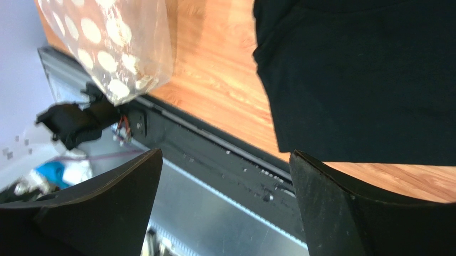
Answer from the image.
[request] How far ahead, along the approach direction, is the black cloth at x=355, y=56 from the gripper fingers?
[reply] 12.8cm.
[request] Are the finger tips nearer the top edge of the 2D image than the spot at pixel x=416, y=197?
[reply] Yes.
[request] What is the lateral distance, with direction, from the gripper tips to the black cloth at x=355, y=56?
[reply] Right: 13.7cm.
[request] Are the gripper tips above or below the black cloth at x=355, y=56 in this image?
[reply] Below.
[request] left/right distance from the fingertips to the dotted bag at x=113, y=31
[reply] Left: 12.8cm.
